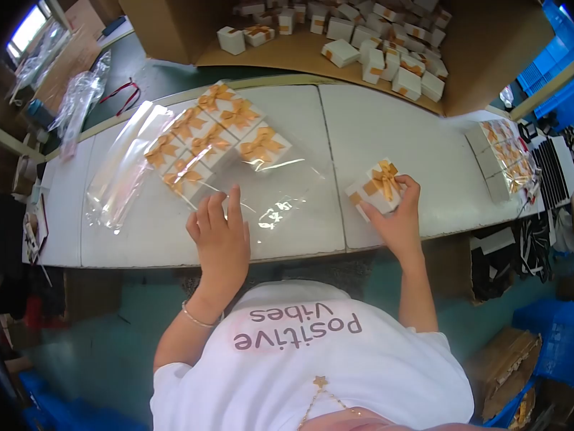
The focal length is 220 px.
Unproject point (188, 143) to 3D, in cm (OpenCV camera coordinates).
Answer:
(-17.9, -12.9, 35.5)

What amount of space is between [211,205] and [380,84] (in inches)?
19.77

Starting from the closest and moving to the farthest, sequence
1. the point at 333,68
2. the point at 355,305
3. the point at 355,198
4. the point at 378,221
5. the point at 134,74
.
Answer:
the point at 355,305
the point at 378,221
the point at 355,198
the point at 333,68
the point at 134,74

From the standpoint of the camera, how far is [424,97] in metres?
0.443

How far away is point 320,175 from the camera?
1.388ft

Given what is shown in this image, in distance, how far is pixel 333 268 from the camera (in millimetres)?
585

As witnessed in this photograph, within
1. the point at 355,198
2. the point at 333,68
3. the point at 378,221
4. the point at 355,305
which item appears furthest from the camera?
the point at 333,68

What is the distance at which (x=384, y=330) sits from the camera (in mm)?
241

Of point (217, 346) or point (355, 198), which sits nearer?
point (217, 346)

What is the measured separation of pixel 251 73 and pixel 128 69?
0.544 m

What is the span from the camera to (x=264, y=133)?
354 mm

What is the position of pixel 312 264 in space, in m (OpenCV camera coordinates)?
(0.070, 0.137, 0.606)

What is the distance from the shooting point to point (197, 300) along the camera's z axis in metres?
0.286

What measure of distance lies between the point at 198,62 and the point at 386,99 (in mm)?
525

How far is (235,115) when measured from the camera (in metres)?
0.362

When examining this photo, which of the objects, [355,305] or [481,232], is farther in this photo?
[481,232]

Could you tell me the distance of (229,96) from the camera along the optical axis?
1.217ft

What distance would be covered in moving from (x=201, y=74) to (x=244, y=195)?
394 millimetres

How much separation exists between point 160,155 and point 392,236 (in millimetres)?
424

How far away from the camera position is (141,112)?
45.5cm

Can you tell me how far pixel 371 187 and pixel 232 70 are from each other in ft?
1.532

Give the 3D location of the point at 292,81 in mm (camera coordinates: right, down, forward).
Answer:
(10, -327, 467)

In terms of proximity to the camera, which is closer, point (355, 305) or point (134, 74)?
point (355, 305)
